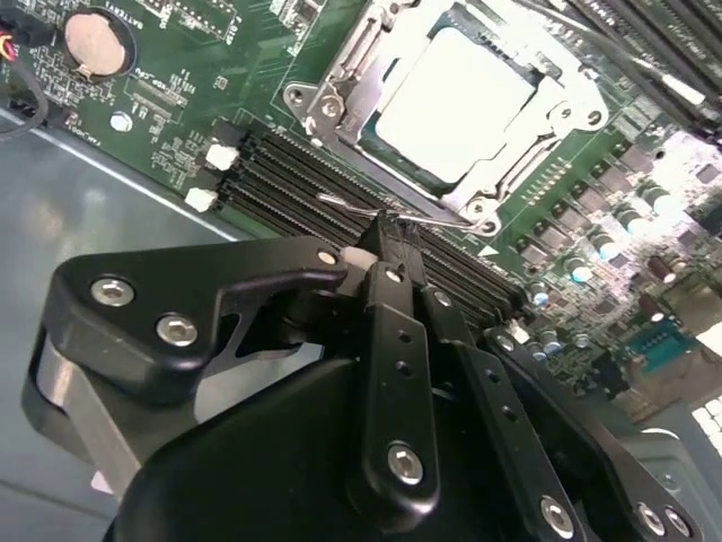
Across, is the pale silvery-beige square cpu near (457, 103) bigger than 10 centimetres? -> no
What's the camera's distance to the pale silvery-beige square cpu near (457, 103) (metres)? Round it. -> 0.15 metres or so.
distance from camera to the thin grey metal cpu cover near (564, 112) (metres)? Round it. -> Estimated at 0.16 metres.
